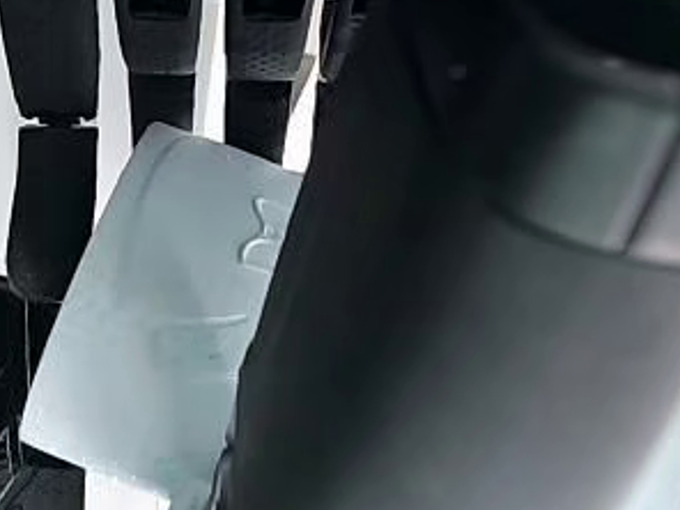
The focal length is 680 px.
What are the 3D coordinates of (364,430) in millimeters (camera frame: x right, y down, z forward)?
(2, 14, 57)

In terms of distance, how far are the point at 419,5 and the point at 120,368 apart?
0.253ft

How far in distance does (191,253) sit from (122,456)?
0.110 feet

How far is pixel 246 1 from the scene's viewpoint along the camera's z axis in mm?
138

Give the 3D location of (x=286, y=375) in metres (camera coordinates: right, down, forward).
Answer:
(-0.005, 0.010, 0.061)

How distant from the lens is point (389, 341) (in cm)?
5.3

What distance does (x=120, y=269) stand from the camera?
10.8 centimetres

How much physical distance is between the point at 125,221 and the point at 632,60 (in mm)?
86

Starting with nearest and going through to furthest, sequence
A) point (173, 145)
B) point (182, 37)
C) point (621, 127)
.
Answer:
point (621, 127), point (173, 145), point (182, 37)

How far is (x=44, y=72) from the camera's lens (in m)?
0.12

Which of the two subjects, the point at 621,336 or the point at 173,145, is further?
the point at 173,145

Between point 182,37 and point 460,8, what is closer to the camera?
point 460,8

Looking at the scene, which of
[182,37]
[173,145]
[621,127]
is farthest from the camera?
[182,37]

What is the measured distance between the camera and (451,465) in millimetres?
56

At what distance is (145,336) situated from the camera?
0.11 meters

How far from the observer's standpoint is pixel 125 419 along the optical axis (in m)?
0.11

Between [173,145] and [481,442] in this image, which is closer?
[481,442]

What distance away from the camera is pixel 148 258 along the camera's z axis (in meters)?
0.11

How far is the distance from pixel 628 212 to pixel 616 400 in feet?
0.05

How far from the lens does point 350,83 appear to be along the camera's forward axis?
55mm

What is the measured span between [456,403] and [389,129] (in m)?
0.02

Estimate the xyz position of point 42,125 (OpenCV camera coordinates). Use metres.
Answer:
(-0.058, -0.025, 0.127)

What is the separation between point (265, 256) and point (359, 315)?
6.2 centimetres
